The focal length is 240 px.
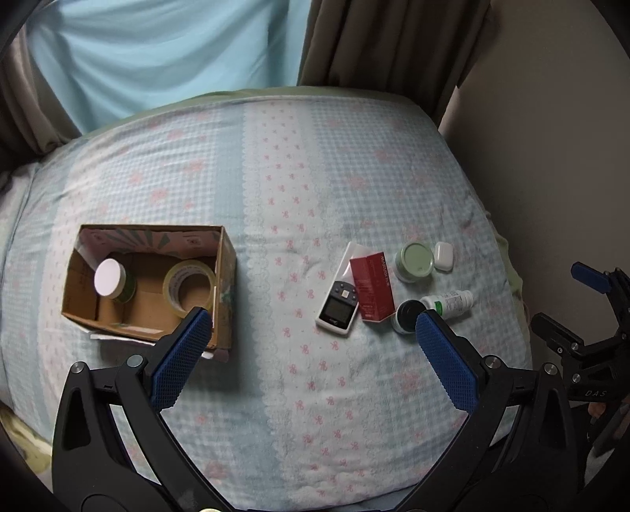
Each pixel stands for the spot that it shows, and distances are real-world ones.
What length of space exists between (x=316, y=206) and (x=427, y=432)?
475 millimetres

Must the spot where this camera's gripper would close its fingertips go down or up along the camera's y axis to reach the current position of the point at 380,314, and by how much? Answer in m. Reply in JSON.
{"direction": "down", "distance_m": 0.077}

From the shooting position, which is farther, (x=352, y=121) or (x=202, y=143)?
(x=352, y=121)

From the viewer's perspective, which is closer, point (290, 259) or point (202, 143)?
point (290, 259)

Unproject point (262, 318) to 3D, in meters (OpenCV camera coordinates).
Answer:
(-0.086, 0.126, 0.373)

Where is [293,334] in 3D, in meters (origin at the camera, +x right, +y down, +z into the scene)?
(-0.036, 0.149, 0.368)

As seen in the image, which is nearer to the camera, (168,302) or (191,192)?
(168,302)

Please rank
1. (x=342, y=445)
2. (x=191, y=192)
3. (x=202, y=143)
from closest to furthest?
(x=342, y=445) < (x=191, y=192) < (x=202, y=143)

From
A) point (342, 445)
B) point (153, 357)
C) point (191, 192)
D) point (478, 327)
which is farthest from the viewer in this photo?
point (191, 192)

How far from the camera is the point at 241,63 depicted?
730 millimetres

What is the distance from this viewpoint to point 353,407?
12.33 inches

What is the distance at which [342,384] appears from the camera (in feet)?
1.090

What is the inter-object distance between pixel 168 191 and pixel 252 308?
317mm

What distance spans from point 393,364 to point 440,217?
1.071ft

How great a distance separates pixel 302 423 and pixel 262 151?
54.9 cm

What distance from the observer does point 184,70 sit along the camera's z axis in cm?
66.6

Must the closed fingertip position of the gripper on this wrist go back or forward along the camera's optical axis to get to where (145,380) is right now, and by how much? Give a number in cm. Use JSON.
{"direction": "back", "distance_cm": 7.4}

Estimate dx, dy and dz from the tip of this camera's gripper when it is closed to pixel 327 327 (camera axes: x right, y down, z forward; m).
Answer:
(0.019, 0.099, 0.233)

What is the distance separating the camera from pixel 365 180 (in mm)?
510

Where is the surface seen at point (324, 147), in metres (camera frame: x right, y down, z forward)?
(0.021, -0.224, 0.547)

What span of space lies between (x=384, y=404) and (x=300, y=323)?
198mm

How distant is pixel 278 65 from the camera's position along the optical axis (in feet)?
2.541

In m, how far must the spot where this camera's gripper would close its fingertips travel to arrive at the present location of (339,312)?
0.260

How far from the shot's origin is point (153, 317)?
0.340 metres

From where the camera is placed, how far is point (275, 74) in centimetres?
81.0

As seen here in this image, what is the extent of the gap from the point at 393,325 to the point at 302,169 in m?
0.361

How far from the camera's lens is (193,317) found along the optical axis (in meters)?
0.095
